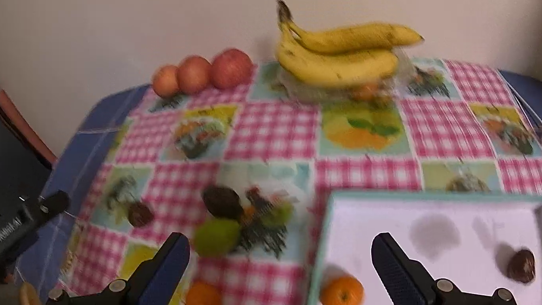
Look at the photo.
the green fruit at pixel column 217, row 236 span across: 4.7 centimetres
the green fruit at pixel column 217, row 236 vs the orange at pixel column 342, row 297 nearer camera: the orange
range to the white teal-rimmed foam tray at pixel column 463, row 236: 19.1 centimetres
